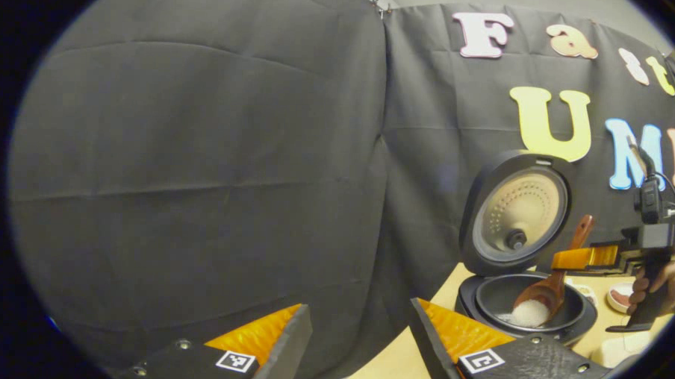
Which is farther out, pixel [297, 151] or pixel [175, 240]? Pixel [297, 151].
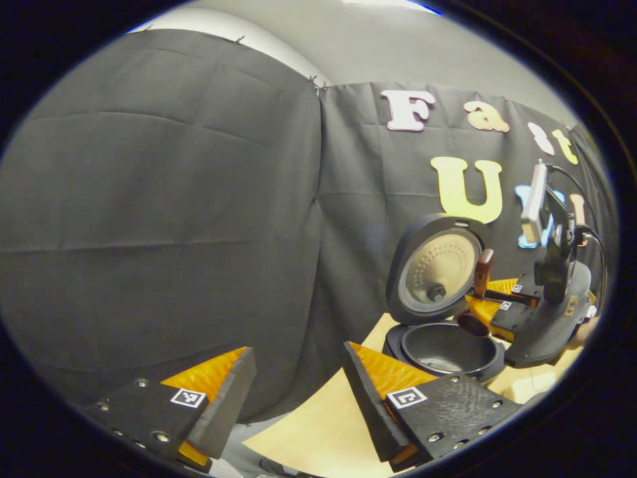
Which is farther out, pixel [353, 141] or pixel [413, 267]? Pixel [353, 141].
